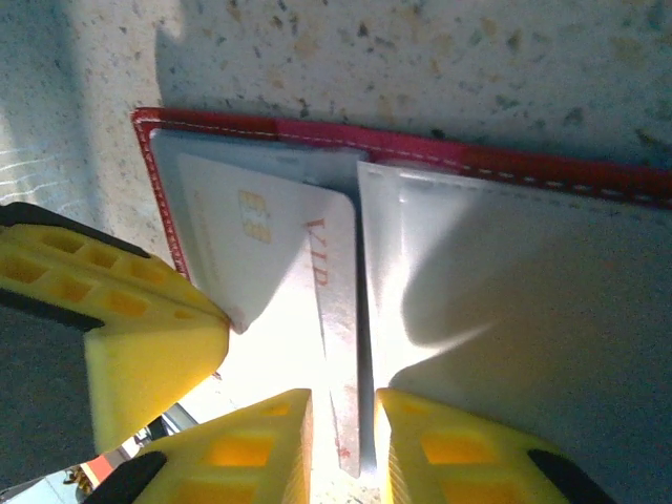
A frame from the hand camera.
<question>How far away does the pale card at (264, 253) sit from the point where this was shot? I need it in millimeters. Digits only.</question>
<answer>100</answer>
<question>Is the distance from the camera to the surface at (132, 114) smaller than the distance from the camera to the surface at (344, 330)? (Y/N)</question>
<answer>N.</answer>
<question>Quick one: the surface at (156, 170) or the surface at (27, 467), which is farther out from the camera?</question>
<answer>surface at (156, 170)</answer>
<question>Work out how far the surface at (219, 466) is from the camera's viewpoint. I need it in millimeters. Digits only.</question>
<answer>59</answer>
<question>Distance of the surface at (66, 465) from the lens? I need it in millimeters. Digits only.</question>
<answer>97</answer>
